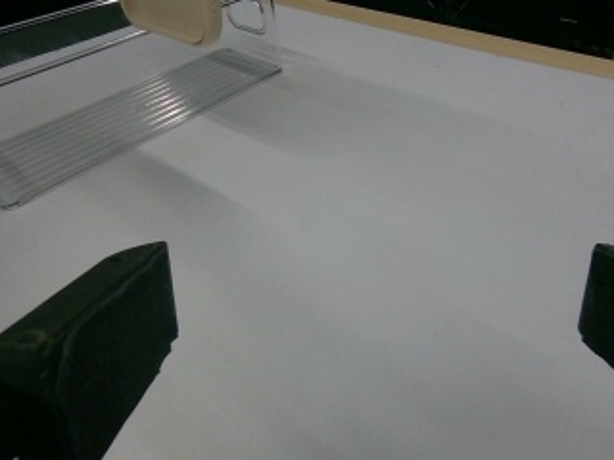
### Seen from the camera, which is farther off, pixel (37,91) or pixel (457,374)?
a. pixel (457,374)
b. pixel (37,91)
b.

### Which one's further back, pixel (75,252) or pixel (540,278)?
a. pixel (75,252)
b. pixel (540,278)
a.

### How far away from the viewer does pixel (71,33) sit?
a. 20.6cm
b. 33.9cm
b.

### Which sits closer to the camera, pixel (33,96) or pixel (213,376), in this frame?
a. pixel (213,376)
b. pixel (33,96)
a.

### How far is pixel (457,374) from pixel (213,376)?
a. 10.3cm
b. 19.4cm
a.

